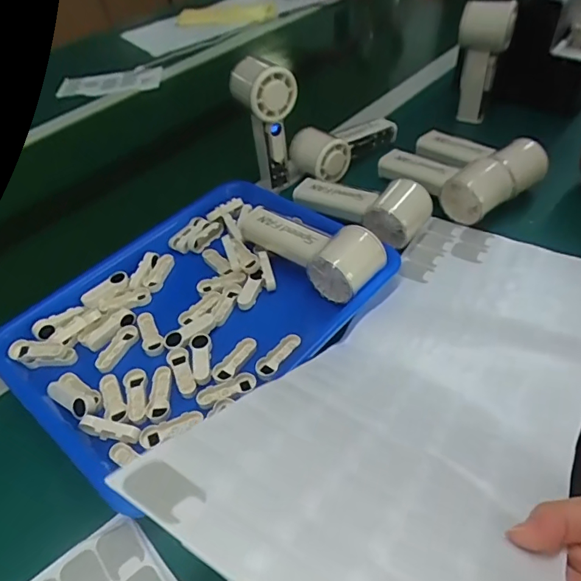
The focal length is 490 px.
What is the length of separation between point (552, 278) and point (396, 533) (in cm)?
33.7

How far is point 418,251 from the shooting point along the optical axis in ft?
1.685

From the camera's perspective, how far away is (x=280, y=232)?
0.495 m

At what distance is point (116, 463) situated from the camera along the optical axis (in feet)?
1.215

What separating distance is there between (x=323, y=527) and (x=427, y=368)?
212 millimetres

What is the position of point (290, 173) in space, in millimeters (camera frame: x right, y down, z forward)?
(0, -149, 618)

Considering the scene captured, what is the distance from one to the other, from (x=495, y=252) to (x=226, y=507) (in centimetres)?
39.8

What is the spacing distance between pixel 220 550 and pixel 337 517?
6.4 cm

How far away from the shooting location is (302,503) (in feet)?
0.764

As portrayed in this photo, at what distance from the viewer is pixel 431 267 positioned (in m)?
0.496

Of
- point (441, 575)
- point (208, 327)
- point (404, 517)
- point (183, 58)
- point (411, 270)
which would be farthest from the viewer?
point (183, 58)

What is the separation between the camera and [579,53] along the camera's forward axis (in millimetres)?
667

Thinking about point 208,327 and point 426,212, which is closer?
point 208,327

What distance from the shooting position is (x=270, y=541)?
206 millimetres

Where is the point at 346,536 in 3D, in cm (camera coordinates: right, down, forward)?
(2.6, 11.3, 22.3)

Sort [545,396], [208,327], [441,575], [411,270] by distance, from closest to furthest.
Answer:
[441,575]
[545,396]
[208,327]
[411,270]

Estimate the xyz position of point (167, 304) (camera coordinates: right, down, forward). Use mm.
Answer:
(-127, 14, 502)

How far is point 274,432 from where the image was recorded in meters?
0.281

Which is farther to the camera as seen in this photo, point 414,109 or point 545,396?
point 414,109

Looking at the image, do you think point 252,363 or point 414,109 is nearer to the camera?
point 252,363

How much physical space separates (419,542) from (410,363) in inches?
7.45

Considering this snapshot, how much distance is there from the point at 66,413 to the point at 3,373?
0.072 m

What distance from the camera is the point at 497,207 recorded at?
529 mm
